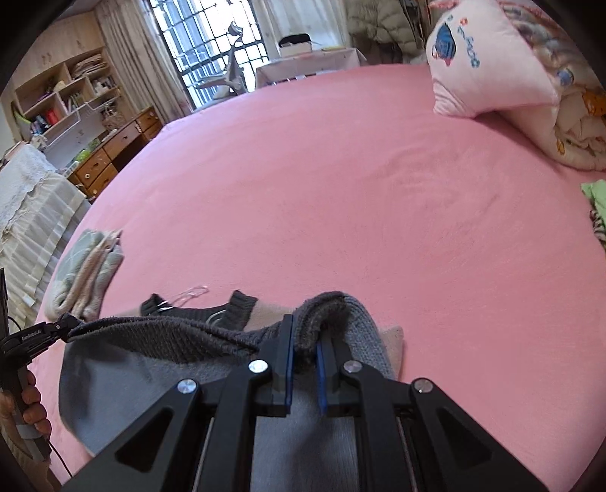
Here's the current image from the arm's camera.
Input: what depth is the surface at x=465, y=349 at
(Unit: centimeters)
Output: 16.3 cm
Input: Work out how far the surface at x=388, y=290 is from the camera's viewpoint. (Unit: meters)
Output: 0.218 m
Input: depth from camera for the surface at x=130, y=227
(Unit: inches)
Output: 16.5 in
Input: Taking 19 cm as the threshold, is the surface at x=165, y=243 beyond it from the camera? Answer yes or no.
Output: yes
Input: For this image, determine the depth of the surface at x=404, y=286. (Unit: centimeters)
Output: 21.6 cm
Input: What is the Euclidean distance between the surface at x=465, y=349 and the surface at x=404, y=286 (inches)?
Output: 3.6 in
